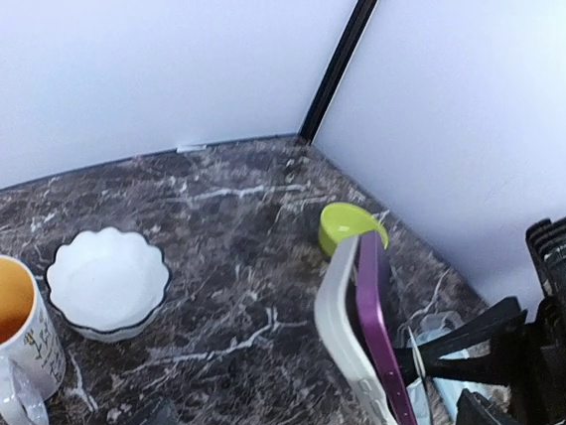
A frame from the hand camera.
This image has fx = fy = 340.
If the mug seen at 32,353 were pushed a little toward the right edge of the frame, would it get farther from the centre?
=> no
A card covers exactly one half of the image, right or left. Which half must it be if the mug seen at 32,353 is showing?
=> right
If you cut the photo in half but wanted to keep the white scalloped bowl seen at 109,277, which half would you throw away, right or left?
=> right
